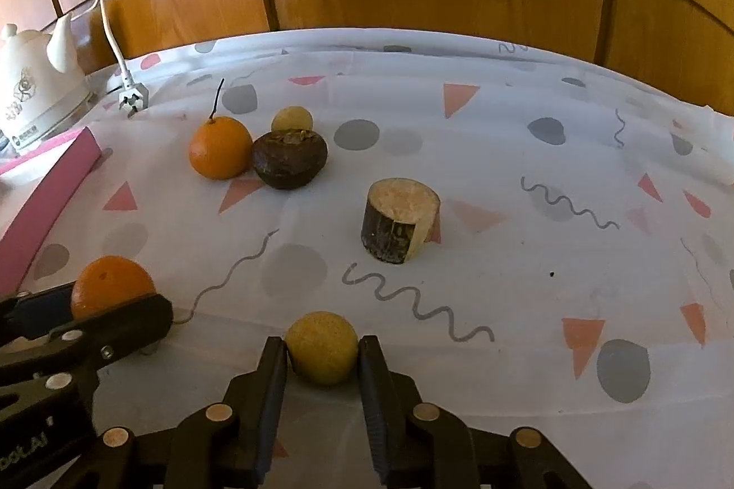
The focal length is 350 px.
Q1. Cropping in from just one edge, from which edge, bottom or top, would the small yellow fruit at (320, 340) survive longer than the dark brown round fruit at (289, 158)?
A1. top

Q2. If the dark brown round fruit at (289, 158) and the small yellow fruit at (320, 340) were slid sideways until both sat on one line of sight from the camera, which would block the view of the other, the dark brown round fruit at (289, 158) or the small yellow fruit at (320, 340)?
A2. the small yellow fruit

Q3. Treating the picture as a map oriented with north at the top, which is further south: the small yellow fruit at (320, 340) or the dark brown round fruit at (289, 158)?
A3. the small yellow fruit

